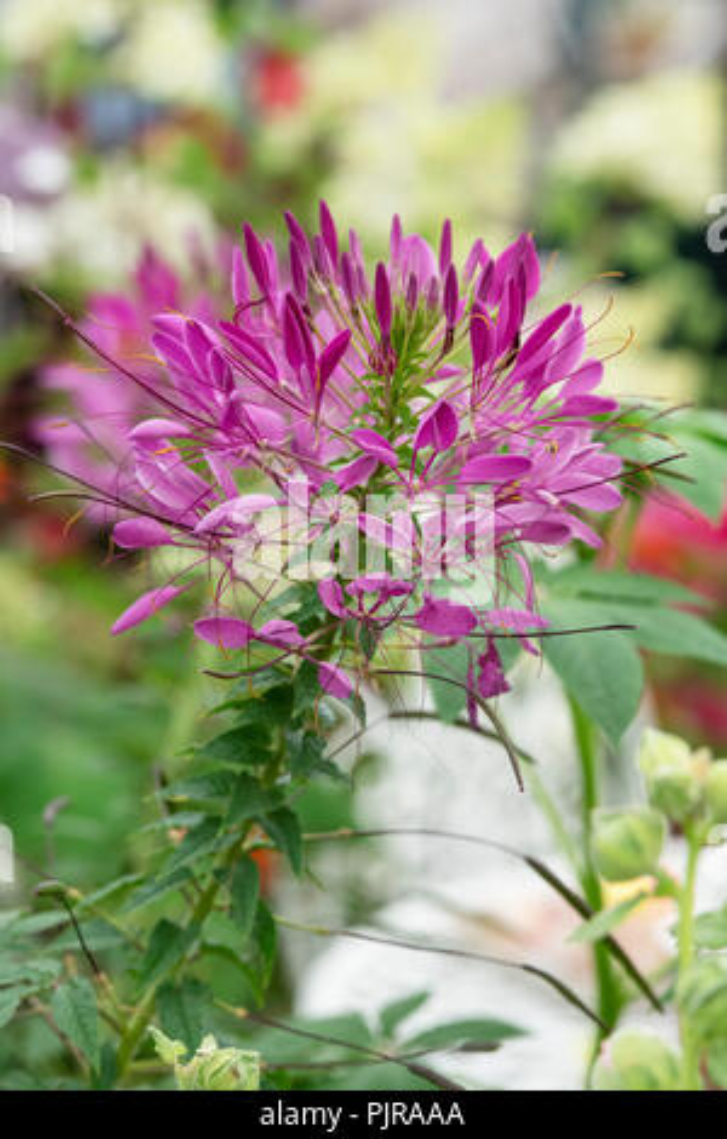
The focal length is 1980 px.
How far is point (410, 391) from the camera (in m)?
0.446
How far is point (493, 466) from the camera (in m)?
0.420
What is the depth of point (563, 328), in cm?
43.5
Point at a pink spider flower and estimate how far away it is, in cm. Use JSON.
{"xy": [357, 437], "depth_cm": 41.4}
